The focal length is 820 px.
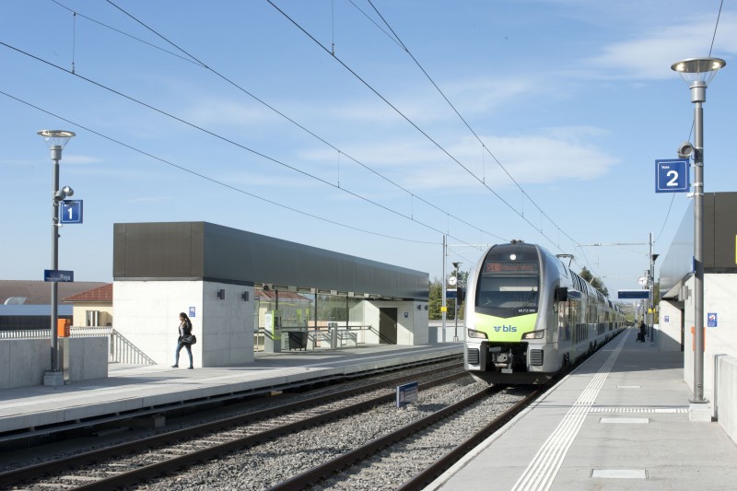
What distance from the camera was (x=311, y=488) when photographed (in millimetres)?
9102

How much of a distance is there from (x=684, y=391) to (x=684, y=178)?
647cm

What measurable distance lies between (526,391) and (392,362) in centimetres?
733

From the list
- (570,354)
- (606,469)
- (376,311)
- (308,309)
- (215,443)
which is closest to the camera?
(606,469)

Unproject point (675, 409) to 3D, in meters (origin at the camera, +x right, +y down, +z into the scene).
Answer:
(5.25, 2.80, 14.09)

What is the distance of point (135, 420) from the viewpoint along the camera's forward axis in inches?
550

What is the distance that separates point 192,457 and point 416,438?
3.86 m

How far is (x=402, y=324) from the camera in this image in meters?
41.5

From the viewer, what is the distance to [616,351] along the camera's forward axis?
125 feet

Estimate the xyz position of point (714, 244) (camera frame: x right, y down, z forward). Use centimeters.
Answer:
(706, -2, 1681)

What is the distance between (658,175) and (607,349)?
28678 millimetres

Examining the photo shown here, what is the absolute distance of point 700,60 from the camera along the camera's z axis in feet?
39.7

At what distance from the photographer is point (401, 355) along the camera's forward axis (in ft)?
102

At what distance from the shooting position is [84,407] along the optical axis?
1248 centimetres

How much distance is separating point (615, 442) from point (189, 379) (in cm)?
1022

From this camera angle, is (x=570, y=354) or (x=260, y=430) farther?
(x=570, y=354)

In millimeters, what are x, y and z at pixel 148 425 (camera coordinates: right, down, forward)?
(-3752, 3068, 14078)

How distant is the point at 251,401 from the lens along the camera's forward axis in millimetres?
18344

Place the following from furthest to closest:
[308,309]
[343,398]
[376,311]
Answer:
1. [376,311]
2. [308,309]
3. [343,398]

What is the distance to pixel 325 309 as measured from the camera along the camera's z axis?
36.1 meters

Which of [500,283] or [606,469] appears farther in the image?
[500,283]

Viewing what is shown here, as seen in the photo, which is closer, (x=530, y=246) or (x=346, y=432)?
(x=346, y=432)

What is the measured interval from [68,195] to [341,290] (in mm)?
16865
